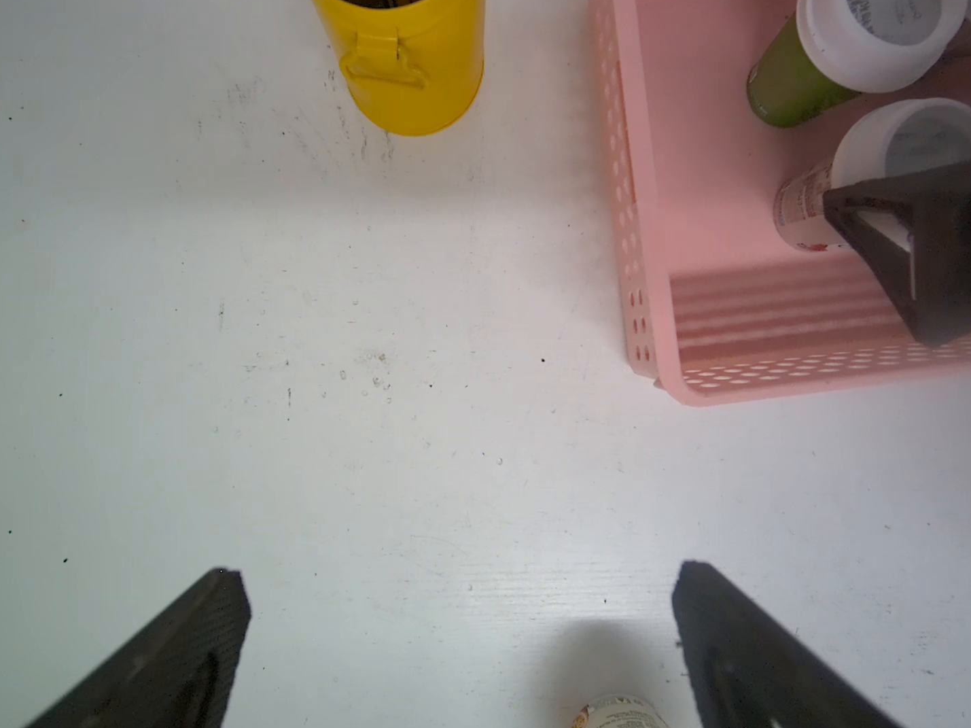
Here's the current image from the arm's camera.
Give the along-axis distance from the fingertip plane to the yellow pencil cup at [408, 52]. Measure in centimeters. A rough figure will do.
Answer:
18 centimeters
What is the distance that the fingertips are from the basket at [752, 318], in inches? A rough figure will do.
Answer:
11 inches
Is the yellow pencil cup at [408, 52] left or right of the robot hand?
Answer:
left
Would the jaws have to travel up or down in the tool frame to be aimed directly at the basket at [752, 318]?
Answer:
down
